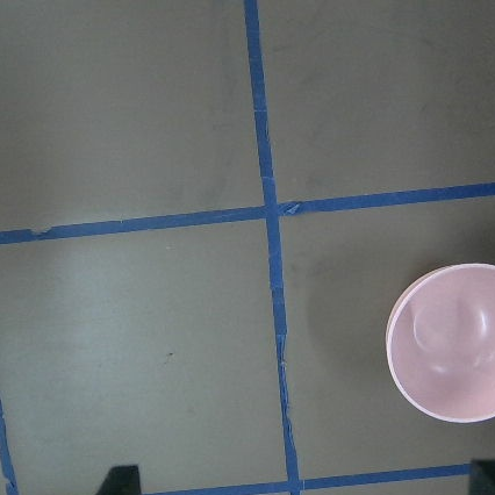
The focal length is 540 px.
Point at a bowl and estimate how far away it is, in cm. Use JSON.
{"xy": [470, 325], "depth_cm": 43.3}
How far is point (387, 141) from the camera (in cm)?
41.0
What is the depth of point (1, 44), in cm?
39.5
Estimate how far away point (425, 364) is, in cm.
43.5
